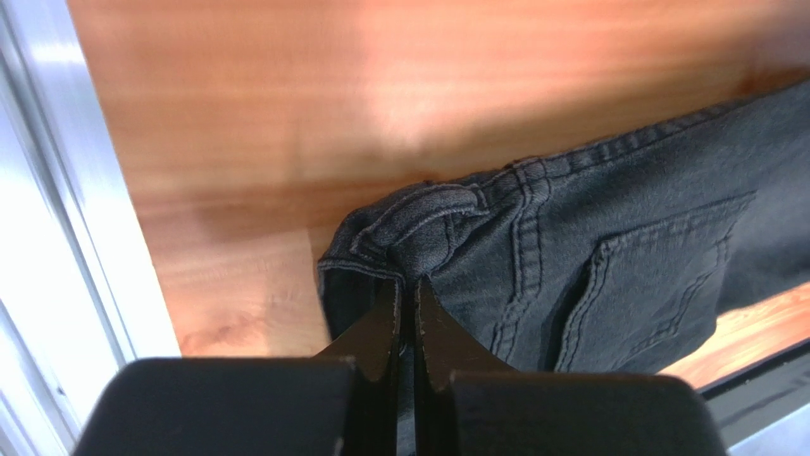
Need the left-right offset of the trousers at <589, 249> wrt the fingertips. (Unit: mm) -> Probably 77 millimeters right.
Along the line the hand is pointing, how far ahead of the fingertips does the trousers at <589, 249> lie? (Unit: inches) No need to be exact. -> 1 inch in the pointing direction.
